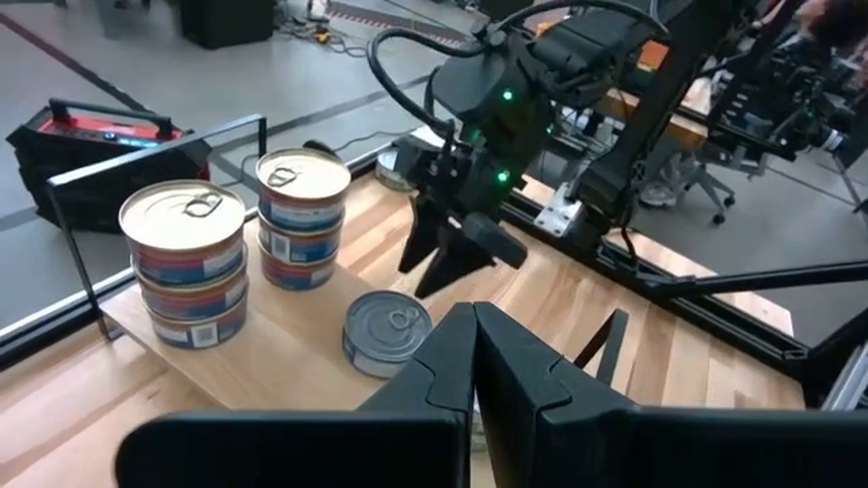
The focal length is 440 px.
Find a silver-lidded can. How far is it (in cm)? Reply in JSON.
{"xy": [389, 326], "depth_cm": 42.5}
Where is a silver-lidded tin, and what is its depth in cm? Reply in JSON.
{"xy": [303, 176], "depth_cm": 41.9}
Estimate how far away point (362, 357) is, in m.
0.40
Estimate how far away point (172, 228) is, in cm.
33.0
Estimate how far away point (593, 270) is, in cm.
70.5
